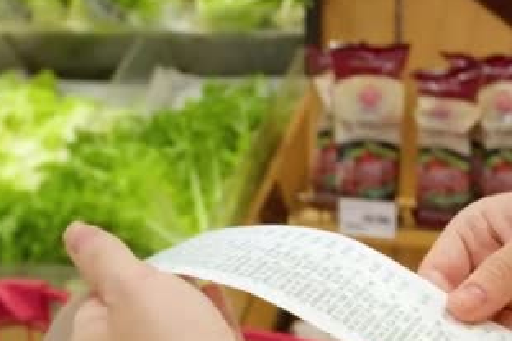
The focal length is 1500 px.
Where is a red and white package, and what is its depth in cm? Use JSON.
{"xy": [445, 141], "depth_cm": 190.6}
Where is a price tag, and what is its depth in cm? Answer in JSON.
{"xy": [368, 217], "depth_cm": 192.9}
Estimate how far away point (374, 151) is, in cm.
193.3
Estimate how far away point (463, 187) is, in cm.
190.9
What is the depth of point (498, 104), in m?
1.869
